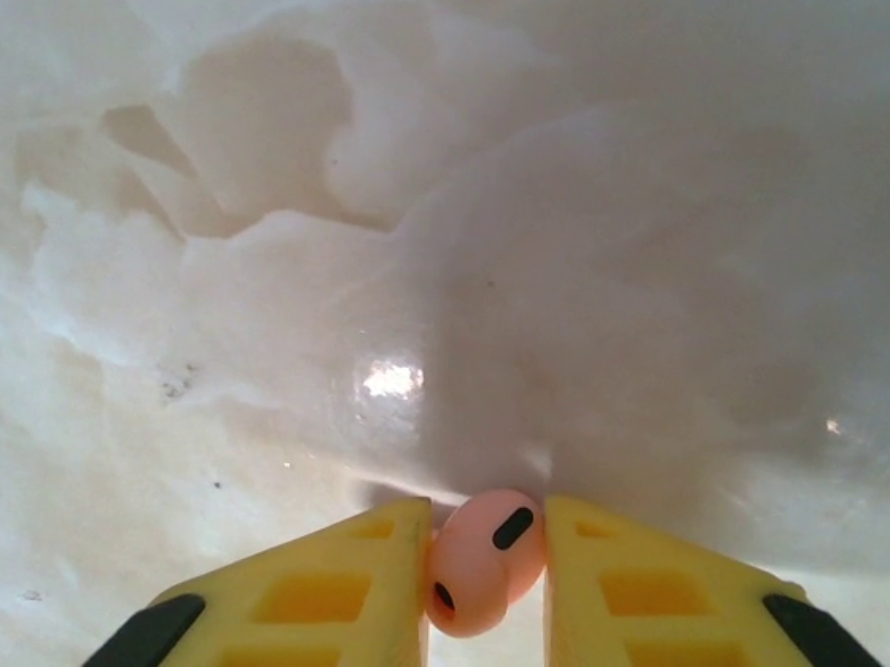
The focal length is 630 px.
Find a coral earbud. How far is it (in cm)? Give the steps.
Location: (487, 554)
Edges: (443, 525), (521, 596)
Span in the image = √((521 − 443)² + (596 − 525)²) = 105 px
Real span ≈ 1.4 cm
Distance from the camera = focal length × real span ÷ span in the image = 630 × 1.4 ÷ 105 = 8.4 cm
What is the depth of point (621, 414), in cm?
8.8
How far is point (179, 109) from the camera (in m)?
0.087
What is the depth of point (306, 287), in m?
0.093
